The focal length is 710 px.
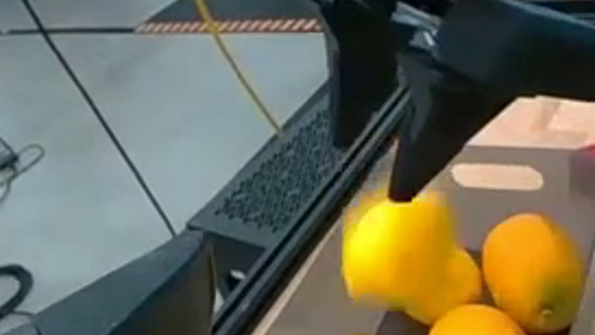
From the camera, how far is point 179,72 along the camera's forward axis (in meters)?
3.17

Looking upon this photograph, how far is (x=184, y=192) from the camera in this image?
2338 mm

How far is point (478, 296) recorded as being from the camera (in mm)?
394

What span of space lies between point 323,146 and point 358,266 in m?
0.79

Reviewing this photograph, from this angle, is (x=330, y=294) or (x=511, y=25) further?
(x=330, y=294)

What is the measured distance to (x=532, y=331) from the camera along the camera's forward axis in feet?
1.21

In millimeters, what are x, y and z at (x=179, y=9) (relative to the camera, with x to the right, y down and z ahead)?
(-633, -860, 3877)

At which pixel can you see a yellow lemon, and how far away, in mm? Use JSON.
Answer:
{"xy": [404, 253], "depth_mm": 365}

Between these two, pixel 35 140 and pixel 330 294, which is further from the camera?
pixel 35 140

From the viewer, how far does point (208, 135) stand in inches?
102.44

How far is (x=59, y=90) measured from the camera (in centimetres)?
341.1

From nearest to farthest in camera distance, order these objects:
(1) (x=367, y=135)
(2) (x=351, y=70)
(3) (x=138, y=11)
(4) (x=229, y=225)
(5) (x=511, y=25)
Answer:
1. (5) (x=511, y=25)
2. (2) (x=351, y=70)
3. (1) (x=367, y=135)
4. (4) (x=229, y=225)
5. (3) (x=138, y=11)

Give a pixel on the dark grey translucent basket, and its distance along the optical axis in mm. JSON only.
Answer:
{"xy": [519, 192], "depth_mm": 418}

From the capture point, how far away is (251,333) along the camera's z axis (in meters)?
0.46

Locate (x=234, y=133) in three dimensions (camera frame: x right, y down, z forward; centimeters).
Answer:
(-22.2, -12.2, 256.1)

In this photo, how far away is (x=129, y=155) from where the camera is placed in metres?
2.67

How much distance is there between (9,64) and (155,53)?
102.2 cm

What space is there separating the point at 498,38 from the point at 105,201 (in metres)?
2.32

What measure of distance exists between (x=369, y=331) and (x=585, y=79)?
0.23 meters
